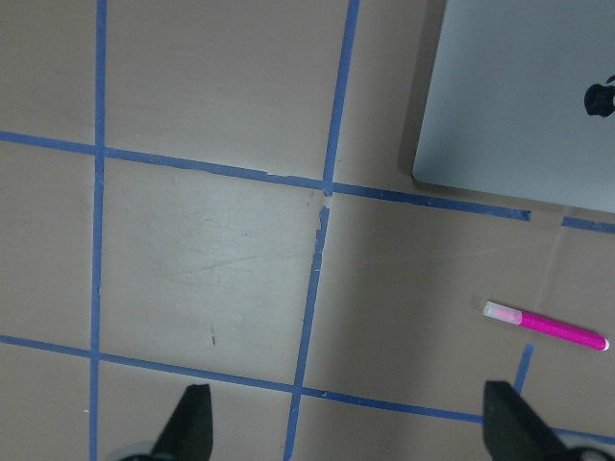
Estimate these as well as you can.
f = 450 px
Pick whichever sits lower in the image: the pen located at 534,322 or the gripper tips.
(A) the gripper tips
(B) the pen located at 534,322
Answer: A
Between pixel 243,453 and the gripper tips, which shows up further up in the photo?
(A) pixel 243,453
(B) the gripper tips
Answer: B
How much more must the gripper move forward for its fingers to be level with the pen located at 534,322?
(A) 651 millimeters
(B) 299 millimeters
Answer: B
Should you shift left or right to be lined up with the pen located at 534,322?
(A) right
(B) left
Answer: A
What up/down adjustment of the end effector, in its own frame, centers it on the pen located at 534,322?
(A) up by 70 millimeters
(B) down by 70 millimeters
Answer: B
